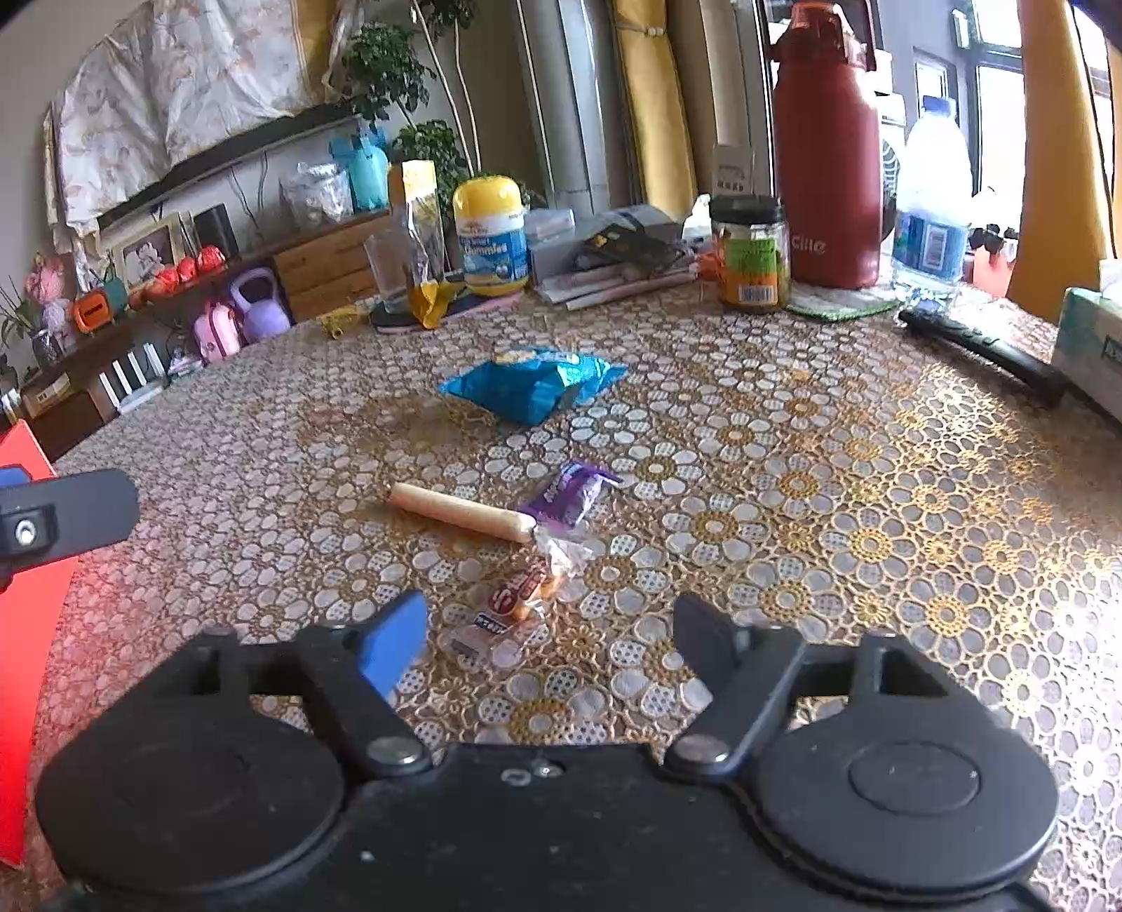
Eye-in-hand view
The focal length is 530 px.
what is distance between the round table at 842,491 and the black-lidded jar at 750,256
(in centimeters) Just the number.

20.8

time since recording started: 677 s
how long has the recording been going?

it's been going for 677 seconds.

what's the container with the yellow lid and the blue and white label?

it's a bottle of gummies.

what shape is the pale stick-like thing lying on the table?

it's a long, thin cylinder.

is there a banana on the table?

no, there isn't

